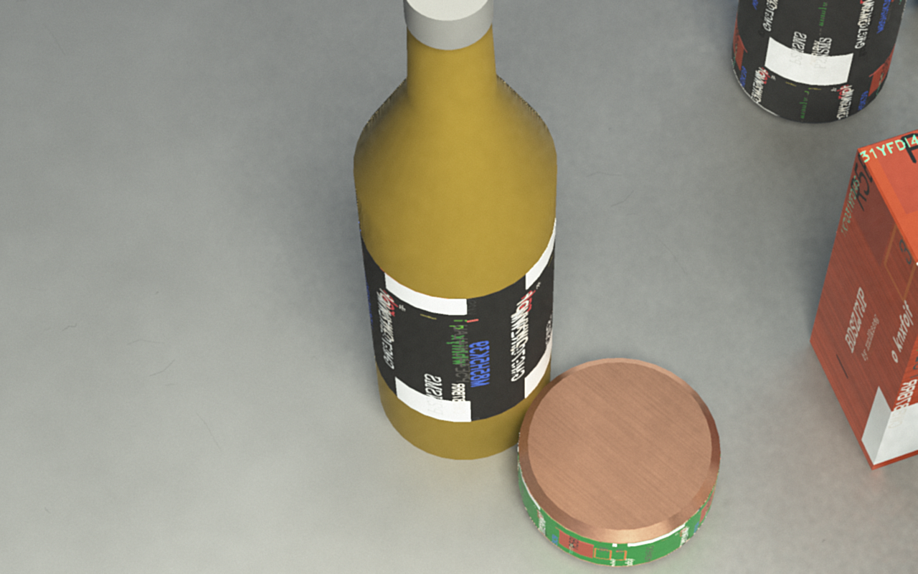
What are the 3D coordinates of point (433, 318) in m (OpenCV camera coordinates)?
(-0.010, 0.012, 0.901)

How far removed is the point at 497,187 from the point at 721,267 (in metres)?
0.245

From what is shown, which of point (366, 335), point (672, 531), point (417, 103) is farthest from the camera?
point (366, 335)

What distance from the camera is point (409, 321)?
35.94 inches

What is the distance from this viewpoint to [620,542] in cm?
96.4

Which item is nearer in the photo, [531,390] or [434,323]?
[434,323]

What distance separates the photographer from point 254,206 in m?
1.079

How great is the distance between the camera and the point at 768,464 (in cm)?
101.3

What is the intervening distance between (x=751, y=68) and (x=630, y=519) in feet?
0.772

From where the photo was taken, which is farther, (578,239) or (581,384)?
(578,239)

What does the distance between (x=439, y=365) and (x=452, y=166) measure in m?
0.131

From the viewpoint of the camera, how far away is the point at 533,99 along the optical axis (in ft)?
3.621

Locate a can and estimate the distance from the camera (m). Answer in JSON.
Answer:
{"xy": [618, 461], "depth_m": 0.977}

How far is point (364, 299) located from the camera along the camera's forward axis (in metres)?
1.055

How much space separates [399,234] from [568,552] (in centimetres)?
20.0

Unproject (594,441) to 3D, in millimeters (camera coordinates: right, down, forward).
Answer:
(57, 65, 982)

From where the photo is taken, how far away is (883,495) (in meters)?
1.006

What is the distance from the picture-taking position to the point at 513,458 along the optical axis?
101.7cm
